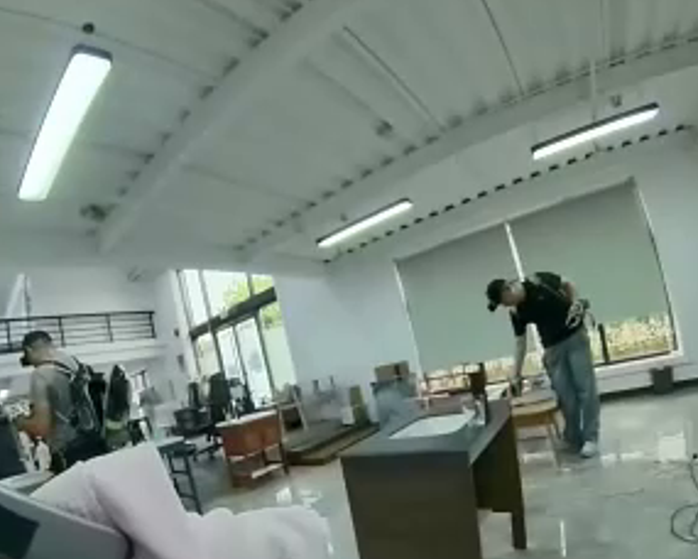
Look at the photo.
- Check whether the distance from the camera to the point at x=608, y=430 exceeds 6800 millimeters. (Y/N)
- N.
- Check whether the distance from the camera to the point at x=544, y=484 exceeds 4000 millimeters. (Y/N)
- N.
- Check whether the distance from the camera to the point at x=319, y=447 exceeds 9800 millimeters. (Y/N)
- N.
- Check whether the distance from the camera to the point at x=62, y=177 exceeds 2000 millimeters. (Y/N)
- Y.
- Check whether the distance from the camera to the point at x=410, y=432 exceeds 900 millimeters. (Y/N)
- Y.
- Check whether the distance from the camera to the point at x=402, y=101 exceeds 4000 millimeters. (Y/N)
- N.
